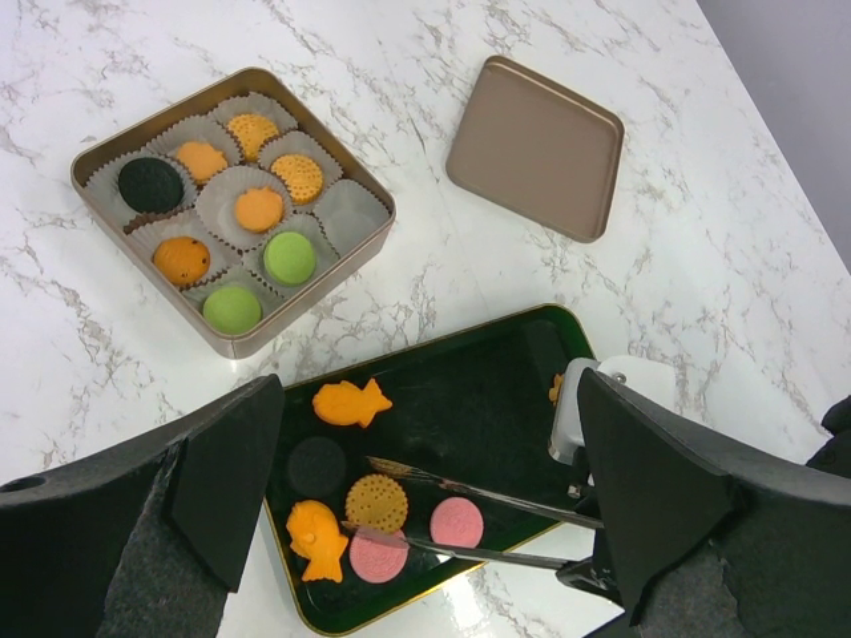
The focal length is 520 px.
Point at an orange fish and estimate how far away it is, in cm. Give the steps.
Pixel: (341, 404)
Endpoints: (314, 408), (391, 401)
Span in the image = √((391 - 314)² + (408 - 401)²) = 77 px
Physical span ≈ 6.3 cm
Distance from the camera = focal length · physical span / span in the image = 520 · 6.3 / 77 = 42.5 cm
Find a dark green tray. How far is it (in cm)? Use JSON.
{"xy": [471, 415], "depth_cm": 45.8}
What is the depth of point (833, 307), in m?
0.643
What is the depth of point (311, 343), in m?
0.441
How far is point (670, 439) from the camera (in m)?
0.093
